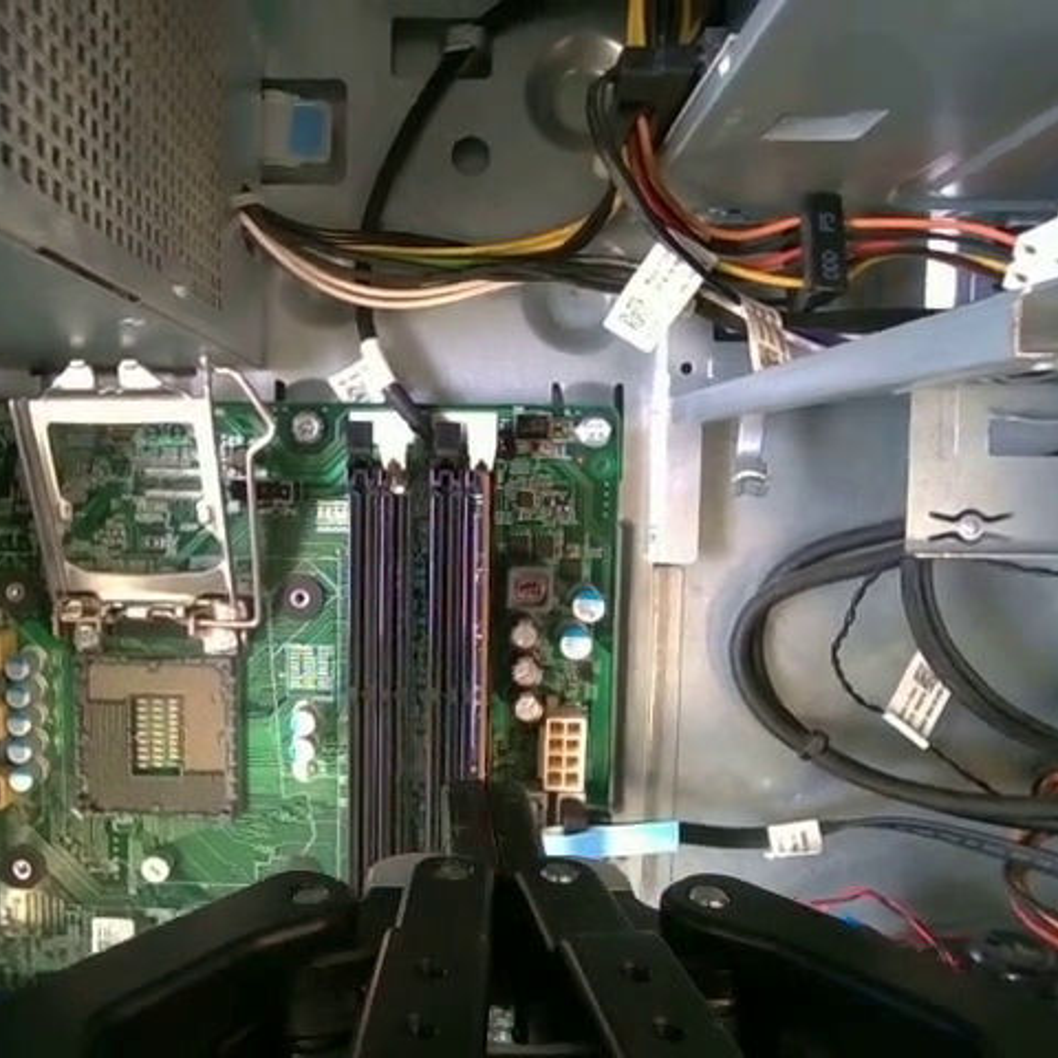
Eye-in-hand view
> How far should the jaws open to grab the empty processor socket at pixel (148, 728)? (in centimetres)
4.0 cm
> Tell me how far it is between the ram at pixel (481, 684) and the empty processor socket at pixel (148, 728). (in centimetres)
8.8 cm
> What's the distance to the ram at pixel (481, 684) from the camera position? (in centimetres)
21.4 cm
